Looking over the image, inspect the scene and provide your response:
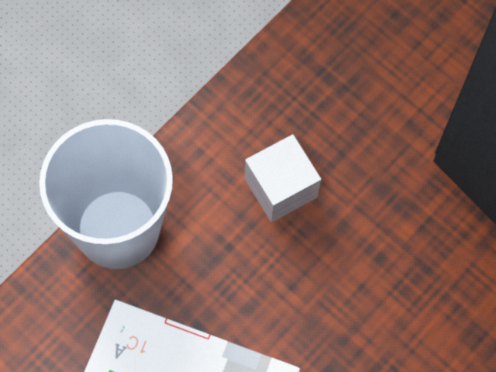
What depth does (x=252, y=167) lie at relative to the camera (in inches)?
34.79

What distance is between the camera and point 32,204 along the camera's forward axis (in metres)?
1.86

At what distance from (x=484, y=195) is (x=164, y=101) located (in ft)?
3.50

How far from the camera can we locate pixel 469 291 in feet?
2.94

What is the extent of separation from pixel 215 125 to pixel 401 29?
15.4cm

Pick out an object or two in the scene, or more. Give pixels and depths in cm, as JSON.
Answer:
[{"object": "cup", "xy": [108, 191], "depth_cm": 90.7}]

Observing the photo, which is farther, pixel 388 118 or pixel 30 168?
pixel 30 168

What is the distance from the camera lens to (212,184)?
918 millimetres

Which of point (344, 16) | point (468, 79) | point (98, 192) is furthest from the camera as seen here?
point (344, 16)

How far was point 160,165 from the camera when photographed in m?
0.83

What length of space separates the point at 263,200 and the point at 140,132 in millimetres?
113

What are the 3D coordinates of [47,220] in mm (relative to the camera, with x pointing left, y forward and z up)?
(280, 1851, -48)

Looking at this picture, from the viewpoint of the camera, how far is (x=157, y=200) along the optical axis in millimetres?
873

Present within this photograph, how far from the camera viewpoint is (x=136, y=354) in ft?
2.79

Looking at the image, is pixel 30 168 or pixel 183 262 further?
pixel 30 168

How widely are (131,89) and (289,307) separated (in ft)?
3.52

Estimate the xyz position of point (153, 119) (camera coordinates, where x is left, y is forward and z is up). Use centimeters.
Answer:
(13.6, 190.5, 9.5)

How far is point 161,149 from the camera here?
82.2 centimetres
